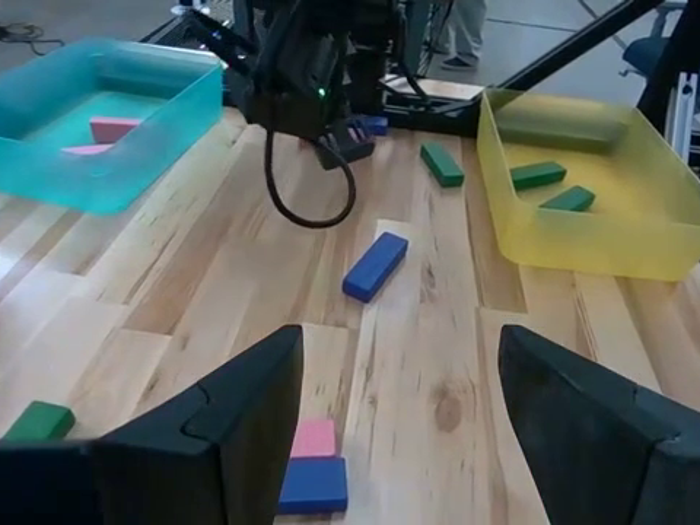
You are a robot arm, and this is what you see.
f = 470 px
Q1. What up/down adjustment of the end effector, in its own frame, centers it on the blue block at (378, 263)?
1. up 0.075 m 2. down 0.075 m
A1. 2

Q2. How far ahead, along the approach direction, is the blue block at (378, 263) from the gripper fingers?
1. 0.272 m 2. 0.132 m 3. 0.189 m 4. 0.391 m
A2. 1

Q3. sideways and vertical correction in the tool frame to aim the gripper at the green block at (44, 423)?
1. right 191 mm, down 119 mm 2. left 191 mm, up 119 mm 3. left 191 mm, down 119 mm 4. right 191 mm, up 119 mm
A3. 3

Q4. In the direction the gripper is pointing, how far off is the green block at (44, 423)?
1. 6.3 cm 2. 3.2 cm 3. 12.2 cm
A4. 3

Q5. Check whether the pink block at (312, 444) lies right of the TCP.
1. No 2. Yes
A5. 1

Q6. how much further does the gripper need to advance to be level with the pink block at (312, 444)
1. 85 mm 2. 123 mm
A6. 2

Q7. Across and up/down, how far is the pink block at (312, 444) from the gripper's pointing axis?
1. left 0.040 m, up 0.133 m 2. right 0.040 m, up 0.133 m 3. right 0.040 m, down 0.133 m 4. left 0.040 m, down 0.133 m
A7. 4

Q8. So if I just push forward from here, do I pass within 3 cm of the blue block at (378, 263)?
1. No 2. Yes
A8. 1

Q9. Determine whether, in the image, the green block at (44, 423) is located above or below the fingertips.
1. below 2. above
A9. 1

